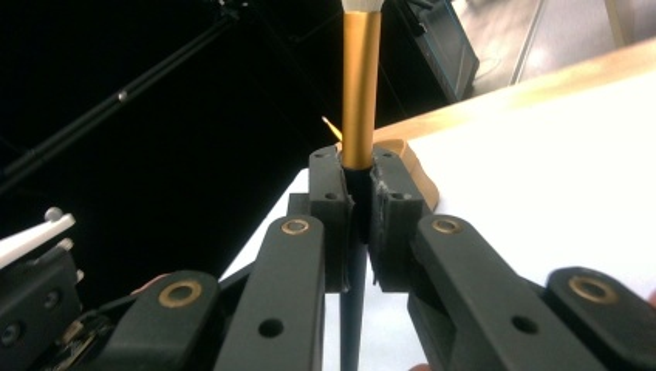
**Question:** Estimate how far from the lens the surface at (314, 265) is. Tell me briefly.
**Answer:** The camera is 6.3cm from the surface at (314, 265).

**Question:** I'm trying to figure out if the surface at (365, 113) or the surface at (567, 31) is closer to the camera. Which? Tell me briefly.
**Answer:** the surface at (365, 113)

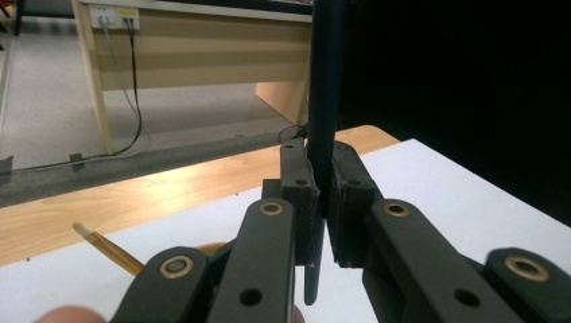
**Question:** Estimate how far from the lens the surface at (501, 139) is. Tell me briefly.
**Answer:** The camera is 102.0cm from the surface at (501, 139).

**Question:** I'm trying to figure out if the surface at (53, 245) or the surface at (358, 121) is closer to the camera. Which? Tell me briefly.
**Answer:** the surface at (53, 245)

